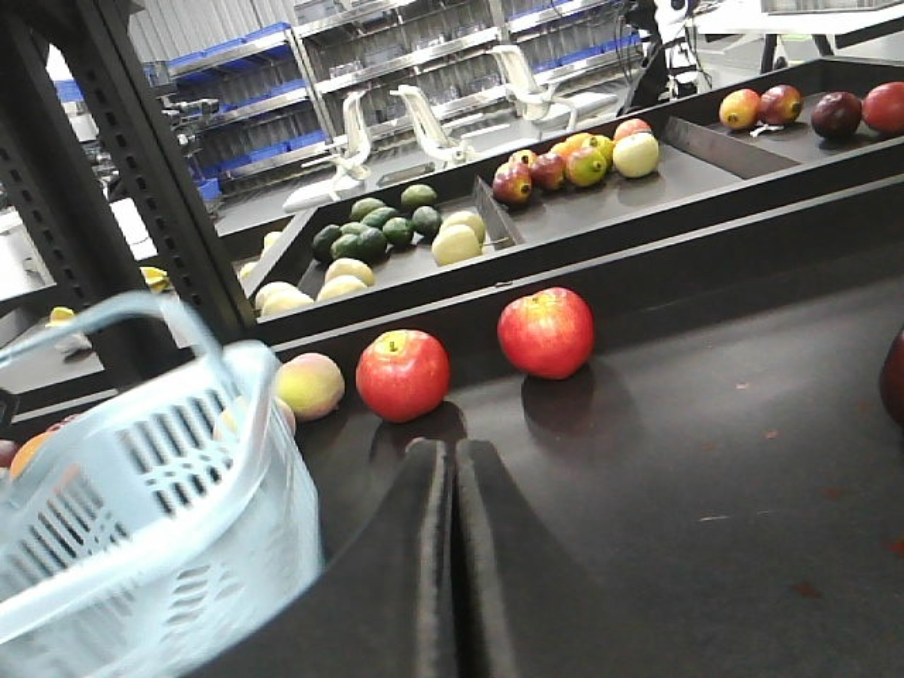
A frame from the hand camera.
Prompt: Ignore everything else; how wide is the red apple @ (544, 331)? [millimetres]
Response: About 94 mm across.

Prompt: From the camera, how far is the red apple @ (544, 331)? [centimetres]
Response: Looks like 68.4 cm.

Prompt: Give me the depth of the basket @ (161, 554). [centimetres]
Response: The basket @ (161, 554) sits about 34.9 cm away.

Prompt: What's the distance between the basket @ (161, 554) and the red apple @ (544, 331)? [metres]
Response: Around 0.424 m.

